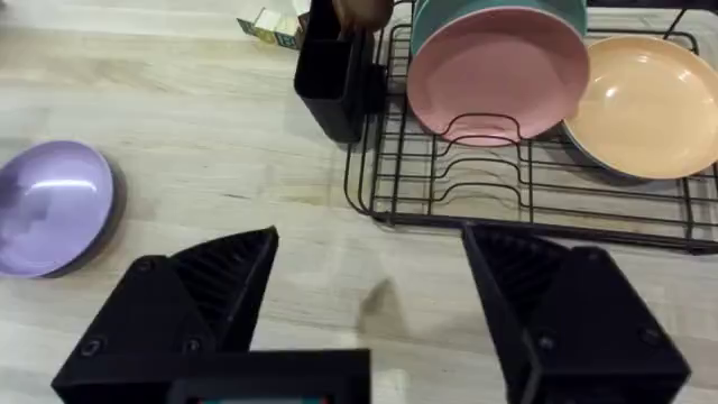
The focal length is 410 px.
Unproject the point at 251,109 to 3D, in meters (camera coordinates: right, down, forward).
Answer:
(-0.148, -0.115, 0.542)

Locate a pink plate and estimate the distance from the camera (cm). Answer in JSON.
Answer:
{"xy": [496, 72], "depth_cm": 42.5}

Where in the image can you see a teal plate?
(563,12)

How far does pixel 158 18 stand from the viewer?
61.2cm

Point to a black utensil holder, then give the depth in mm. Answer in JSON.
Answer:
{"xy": [331, 67], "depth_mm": 455}

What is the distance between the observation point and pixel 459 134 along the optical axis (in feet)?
1.592

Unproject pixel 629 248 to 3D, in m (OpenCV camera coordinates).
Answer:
(0.284, 0.056, 0.437)

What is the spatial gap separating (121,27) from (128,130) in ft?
0.600

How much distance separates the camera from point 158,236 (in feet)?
1.625

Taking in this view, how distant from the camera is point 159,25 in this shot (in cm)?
60.7

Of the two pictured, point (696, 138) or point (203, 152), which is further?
point (203, 152)

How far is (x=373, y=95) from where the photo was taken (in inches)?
19.63

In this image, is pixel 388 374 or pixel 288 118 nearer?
pixel 388 374

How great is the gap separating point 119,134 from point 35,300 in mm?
225

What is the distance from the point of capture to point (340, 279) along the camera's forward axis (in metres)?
0.456

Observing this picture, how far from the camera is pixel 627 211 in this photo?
0.450 metres

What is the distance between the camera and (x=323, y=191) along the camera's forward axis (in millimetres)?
493

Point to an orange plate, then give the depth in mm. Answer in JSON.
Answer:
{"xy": [645, 107], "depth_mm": 463}

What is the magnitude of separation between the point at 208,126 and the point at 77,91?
0.212 meters

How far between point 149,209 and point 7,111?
28.7 cm
